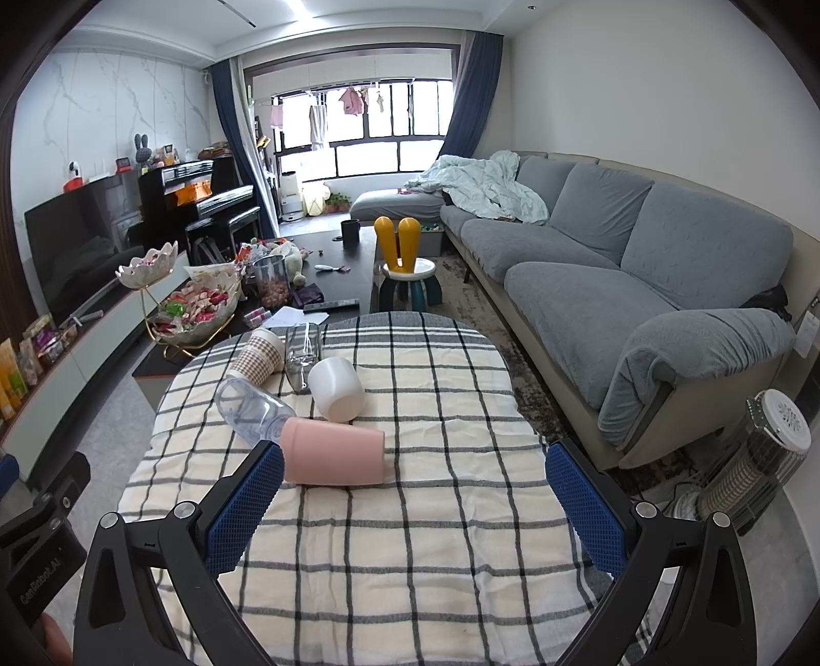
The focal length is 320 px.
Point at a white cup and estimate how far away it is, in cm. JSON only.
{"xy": [336, 387], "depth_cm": 38.0}
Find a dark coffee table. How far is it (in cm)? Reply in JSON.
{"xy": [354, 261], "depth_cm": 119.9}
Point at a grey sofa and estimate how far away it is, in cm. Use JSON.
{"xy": [641, 286], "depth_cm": 98.5}
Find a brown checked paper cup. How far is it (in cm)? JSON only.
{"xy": [259, 353], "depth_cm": 44.0}
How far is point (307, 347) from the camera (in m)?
0.52
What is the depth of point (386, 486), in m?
0.33
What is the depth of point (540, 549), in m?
0.25
